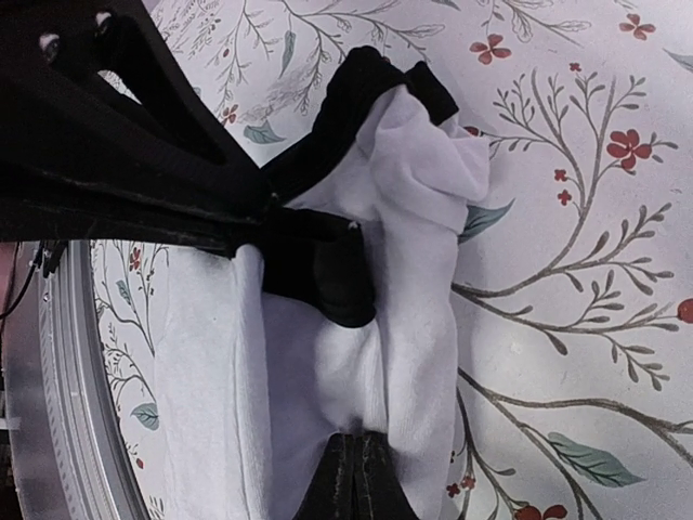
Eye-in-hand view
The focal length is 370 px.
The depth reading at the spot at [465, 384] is 90 millimeters.
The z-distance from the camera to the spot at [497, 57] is 105 millimeters.
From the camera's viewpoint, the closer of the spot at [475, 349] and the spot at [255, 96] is the spot at [475, 349].
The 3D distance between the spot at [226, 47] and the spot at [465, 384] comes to 232 millimeters.
